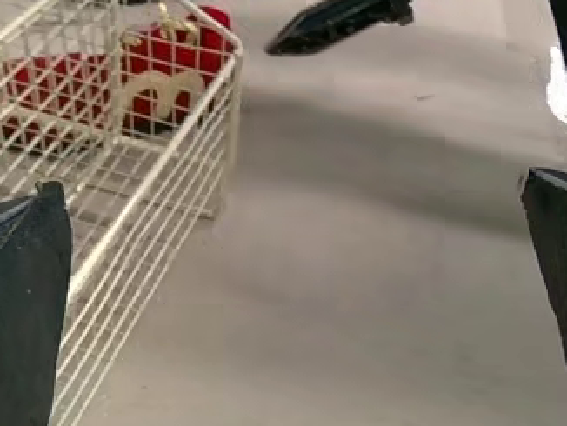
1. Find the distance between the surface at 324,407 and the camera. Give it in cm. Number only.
30.1
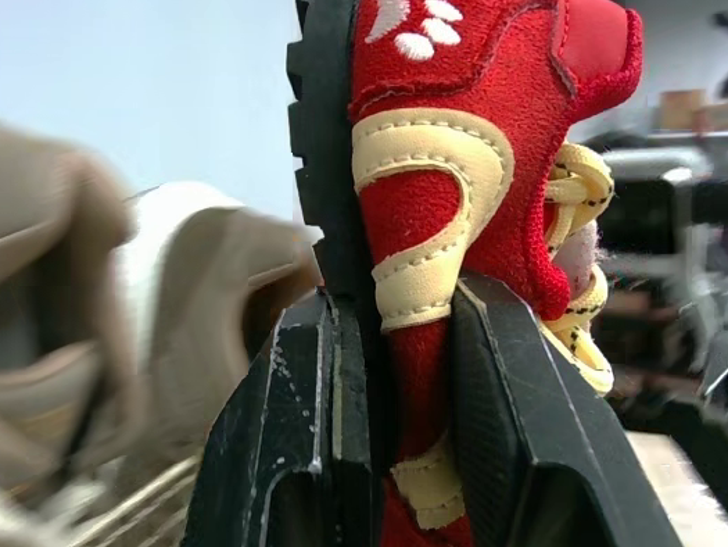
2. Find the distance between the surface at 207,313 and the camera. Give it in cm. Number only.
25.2
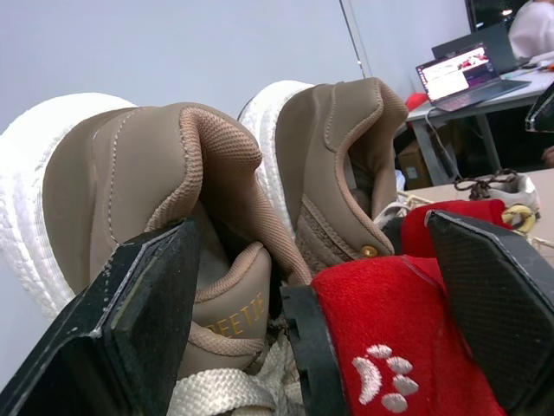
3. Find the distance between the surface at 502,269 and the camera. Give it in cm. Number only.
6.8
